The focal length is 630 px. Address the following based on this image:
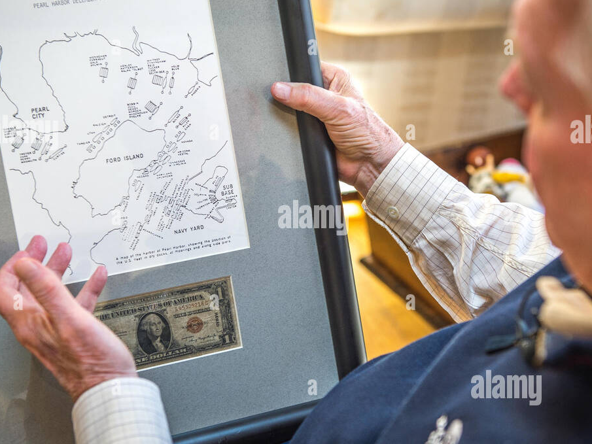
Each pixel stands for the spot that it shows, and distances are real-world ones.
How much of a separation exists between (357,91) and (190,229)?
1.11 ft

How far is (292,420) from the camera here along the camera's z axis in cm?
87

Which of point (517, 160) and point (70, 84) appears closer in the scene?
point (70, 84)

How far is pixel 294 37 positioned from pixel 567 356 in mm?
546

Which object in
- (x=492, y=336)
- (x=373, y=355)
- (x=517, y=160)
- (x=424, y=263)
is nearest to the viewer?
(x=492, y=336)

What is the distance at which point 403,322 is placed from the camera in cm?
239

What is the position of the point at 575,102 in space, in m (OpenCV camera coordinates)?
(0.21, -0.09, 0.46)

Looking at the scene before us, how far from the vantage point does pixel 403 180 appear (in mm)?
977

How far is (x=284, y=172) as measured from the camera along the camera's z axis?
0.88 m

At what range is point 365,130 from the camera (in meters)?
0.94

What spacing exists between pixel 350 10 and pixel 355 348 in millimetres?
1765

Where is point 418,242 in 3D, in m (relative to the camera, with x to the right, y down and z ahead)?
(0.20, 0.03, 1.01)

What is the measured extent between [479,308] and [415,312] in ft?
4.92

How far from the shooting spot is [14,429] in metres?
0.80

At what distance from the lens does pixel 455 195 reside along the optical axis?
0.98 metres

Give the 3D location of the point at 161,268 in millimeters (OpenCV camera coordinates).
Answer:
(-177, 62, 842)

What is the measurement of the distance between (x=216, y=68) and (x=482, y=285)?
0.50m

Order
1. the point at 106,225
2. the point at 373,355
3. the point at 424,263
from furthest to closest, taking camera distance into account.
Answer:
the point at 373,355 > the point at 424,263 > the point at 106,225

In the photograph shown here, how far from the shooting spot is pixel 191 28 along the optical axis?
2.77 ft

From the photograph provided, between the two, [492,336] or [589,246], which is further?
[492,336]

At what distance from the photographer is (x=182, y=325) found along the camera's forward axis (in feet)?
2.79

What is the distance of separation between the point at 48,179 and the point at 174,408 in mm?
339

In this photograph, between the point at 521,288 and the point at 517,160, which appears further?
the point at 517,160
